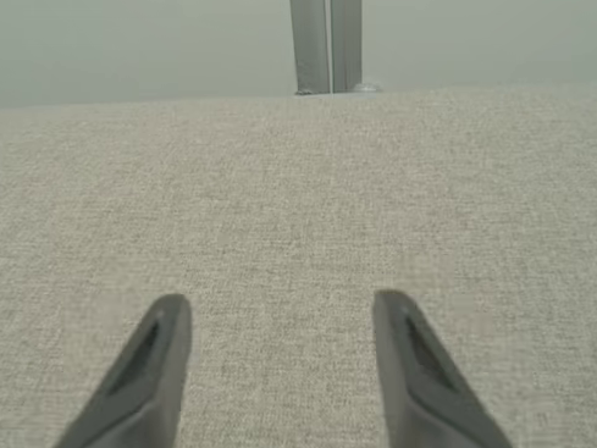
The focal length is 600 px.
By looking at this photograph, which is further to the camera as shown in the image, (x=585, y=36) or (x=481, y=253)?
(x=585, y=36)

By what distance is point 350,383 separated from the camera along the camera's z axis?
0.189m

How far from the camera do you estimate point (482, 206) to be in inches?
10.24

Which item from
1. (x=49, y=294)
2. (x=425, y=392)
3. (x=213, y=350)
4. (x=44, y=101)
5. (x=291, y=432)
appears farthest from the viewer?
(x=44, y=101)

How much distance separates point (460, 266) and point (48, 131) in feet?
0.881

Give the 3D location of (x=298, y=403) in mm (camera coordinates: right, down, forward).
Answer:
(0, 56, 185)

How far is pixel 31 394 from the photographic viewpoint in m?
0.192

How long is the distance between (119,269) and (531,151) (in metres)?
0.200

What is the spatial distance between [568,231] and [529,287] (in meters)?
0.040

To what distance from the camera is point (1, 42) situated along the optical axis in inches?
26.99

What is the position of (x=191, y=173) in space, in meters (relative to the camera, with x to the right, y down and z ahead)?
(-0.054, -0.025, 0.300)

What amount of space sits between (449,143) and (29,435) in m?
0.233

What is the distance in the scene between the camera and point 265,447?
17.3 cm

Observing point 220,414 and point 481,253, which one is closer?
point 220,414

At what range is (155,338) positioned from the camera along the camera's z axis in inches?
3.85

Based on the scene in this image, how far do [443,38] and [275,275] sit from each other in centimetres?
49.6

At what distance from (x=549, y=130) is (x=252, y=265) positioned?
17.9 cm

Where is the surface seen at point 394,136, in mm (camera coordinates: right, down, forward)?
(50, -46, 324)

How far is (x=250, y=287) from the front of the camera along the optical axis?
0.227 meters

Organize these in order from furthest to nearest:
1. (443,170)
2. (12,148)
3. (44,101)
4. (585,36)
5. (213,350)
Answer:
(44,101) → (585,36) → (12,148) → (443,170) → (213,350)

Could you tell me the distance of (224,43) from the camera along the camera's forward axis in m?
0.670

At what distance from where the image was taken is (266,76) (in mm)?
690

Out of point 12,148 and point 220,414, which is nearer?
point 220,414
